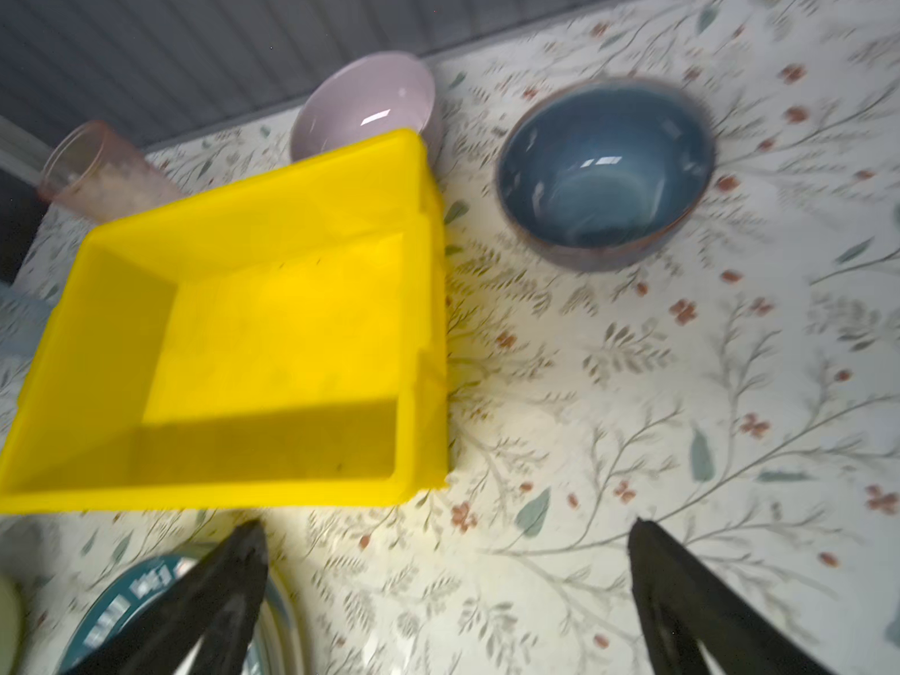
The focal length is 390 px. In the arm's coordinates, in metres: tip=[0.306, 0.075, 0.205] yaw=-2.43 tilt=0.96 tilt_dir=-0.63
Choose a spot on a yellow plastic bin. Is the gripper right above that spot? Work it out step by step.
Yellow plastic bin: pixel (236, 377)
Going straight down, the gripper lands at: (533, 530)
Error right in the picture ≈ -0.279 m
Error up in the picture ≈ 0.128 m
Picture right, in the arm's axes = (cos(yaw), sin(yaw)) = (cos(-2.43), sin(-2.43)) = (-0.757, -0.653)
Picture up, in the arm's axes = (-sin(yaw), cos(yaw)) = (0.653, -0.757)
Move = error right * picture right + error up * picture up = -0.279 * (-0.757, -0.653) + 0.128 * (0.653, -0.757) = (0.295, 0.085) m
New position = tip + move = (0.306, 0.075) + (0.295, 0.085) = (0.601, 0.160) m
Distance to move = sqrt(0.295^2 + 0.085^2) = 0.307 m
Lined up (within 0.02 m)? 0.307 >= 0.02, so no
